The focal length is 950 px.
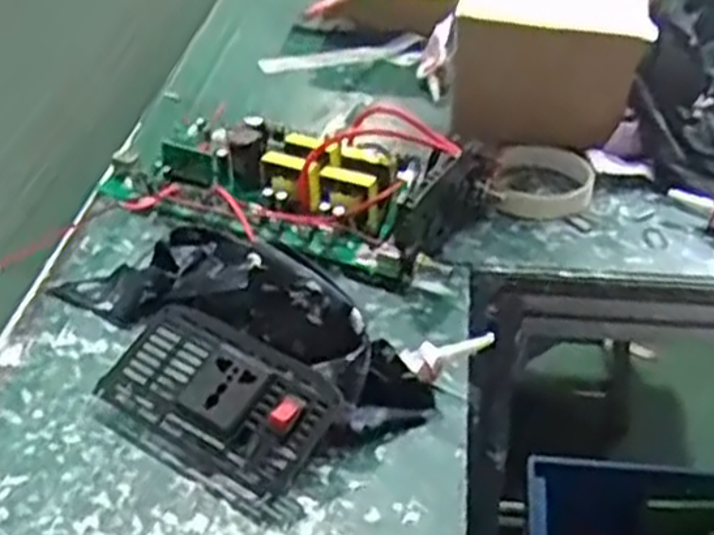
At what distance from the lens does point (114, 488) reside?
1.614 ft

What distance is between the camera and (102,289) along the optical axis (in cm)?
62.6

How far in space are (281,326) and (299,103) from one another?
38.5cm

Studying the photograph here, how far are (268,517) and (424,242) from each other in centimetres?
23.1

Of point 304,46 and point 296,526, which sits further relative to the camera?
point 304,46

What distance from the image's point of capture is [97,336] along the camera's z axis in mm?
591

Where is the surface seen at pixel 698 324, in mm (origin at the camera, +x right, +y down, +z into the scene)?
(242, 40, 674)

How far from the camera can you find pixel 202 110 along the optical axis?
834 millimetres

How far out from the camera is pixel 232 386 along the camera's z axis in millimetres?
512

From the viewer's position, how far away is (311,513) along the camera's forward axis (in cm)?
48.4

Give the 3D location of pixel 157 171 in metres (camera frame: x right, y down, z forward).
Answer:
(-0.151, -0.073, 0.725)

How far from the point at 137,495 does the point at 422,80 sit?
1.694ft

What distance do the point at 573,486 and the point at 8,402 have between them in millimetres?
759

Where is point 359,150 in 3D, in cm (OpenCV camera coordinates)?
(0.2, -8.6, 70.4)

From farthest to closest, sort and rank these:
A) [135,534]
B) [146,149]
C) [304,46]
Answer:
[304,46] → [146,149] → [135,534]

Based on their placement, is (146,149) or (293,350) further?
(146,149)

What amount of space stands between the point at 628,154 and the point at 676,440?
3.439ft

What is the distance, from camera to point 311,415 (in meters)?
0.500

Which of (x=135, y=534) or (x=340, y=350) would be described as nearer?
(x=135, y=534)

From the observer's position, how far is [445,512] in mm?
481

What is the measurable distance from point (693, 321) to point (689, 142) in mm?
148

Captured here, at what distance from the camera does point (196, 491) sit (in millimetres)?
493

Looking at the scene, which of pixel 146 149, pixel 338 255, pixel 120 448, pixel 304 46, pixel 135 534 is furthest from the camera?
pixel 304 46
